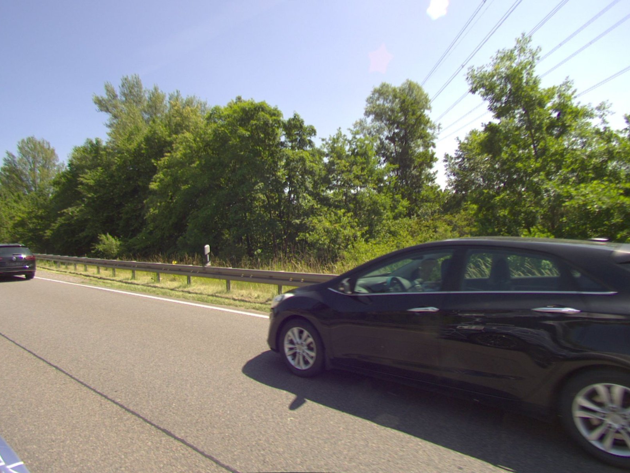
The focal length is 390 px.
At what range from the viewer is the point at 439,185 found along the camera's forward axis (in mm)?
25720

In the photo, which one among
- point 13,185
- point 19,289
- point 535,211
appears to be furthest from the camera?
point 13,185

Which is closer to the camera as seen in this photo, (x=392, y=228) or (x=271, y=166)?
(x=271, y=166)

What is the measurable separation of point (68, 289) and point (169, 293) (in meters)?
4.01

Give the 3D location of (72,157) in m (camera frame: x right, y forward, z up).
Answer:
(-21.75, 34.14, 6.87)

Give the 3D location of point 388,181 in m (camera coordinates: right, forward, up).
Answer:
(3.84, 20.77, 2.79)

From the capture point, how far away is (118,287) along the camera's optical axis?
12.5 m

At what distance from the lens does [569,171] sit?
1124cm

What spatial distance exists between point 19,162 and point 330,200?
6874 cm

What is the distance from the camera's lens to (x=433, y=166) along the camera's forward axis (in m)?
25.8

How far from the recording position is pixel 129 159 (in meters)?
29.1

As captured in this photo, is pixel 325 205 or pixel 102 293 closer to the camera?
pixel 102 293

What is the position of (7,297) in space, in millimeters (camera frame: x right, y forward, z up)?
(-8613, 10595, -1650)

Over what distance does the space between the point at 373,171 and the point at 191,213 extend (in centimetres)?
1100

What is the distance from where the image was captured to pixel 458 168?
843 inches

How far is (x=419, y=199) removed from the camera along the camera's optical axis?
24.2 m

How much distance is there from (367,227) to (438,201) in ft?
30.9

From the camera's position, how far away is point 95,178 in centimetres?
3103

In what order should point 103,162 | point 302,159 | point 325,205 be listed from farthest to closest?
point 103,162
point 325,205
point 302,159

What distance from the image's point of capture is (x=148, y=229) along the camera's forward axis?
91.2 feet

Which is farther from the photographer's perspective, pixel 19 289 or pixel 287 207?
pixel 287 207

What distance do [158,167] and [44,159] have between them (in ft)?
188

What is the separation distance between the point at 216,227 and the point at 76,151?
28.5 m
